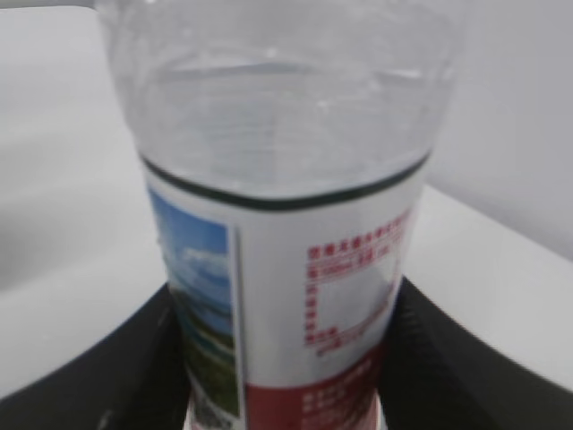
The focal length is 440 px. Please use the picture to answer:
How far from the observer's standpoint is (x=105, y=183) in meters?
0.295

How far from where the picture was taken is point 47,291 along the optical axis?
212mm

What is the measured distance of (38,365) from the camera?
0.179 metres

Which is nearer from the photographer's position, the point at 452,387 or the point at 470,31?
the point at 452,387

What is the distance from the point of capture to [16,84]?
0.432 m

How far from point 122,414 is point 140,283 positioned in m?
0.168

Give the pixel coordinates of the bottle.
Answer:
[287,224]

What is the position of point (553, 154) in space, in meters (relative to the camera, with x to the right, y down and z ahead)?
(0.175, -0.029, 0.293)

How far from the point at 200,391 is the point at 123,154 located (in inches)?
10.66

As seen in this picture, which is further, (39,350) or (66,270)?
(66,270)

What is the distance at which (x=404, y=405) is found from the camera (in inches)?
3.53

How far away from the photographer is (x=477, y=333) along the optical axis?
214 mm

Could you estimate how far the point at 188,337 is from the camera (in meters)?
0.086

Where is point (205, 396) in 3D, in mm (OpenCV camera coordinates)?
(-17, 40, 90)

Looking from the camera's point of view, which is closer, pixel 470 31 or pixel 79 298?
pixel 79 298

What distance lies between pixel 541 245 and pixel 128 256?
0.254 m

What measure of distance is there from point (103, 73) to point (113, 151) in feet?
0.624

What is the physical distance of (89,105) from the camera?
15.87 inches
